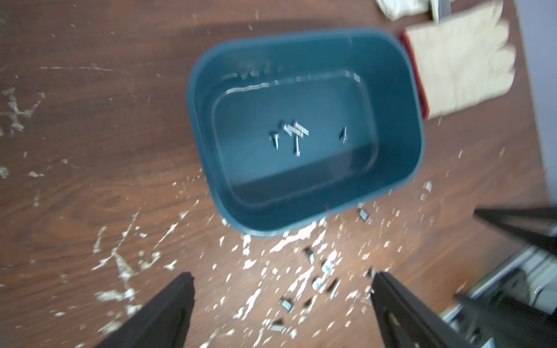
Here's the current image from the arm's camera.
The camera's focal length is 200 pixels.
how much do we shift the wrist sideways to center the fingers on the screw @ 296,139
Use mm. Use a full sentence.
In the left-right direction, the screw @ 296,139 is displaced from the claw by 21 mm to the right.
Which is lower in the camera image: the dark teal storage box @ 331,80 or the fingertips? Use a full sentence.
In the camera image, the fingertips appear lower than the dark teal storage box @ 331,80.
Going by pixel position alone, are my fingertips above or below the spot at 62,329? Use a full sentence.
In the image, the fingertips are above the spot at 62,329.
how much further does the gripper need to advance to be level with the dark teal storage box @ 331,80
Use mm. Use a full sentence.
The along-axis distance from the fingertips to the dark teal storage box @ 331,80 works out to 226 mm.
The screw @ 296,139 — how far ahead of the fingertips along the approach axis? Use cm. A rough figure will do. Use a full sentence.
For the fingertips to be even with the screw @ 296,139, the arm must advance 18 cm.
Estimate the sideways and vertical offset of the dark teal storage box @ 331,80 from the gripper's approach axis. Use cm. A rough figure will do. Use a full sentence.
The alignment correction needed for the dark teal storage box @ 331,80 in gripper coordinates is 7 cm to the right and 7 cm up.
